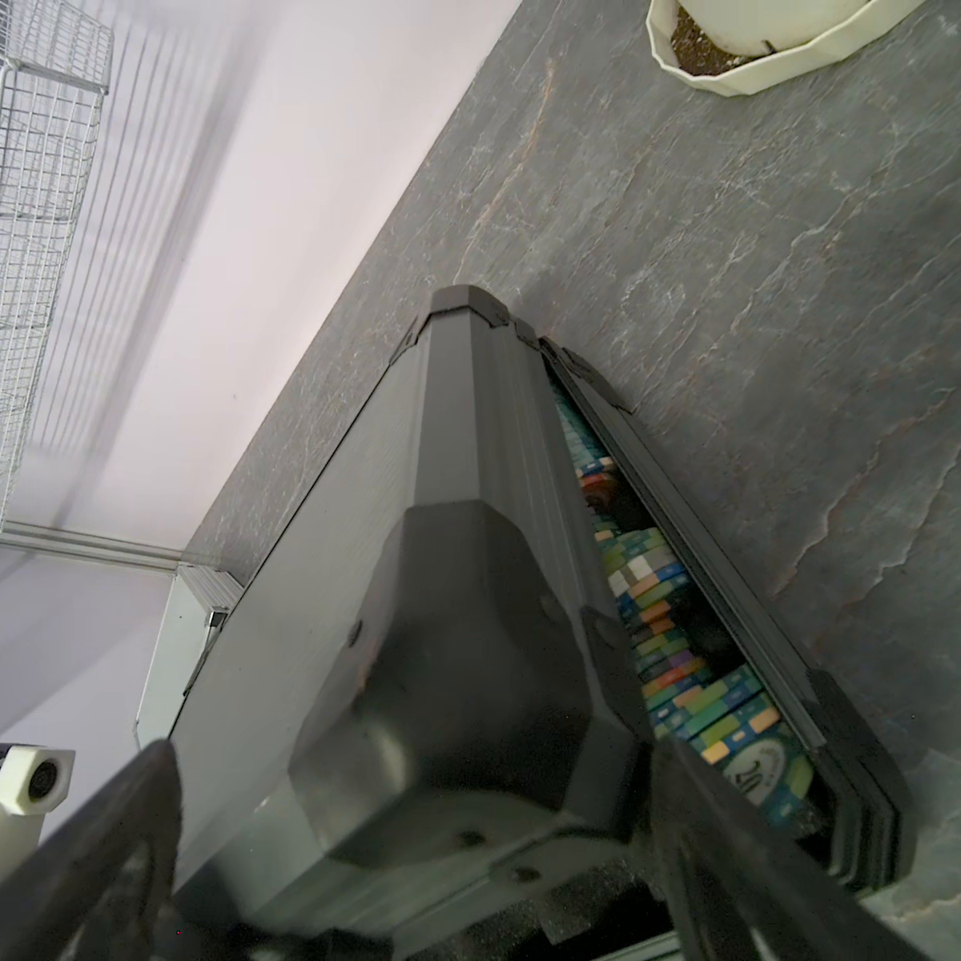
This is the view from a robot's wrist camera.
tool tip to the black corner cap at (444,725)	2 centimetres
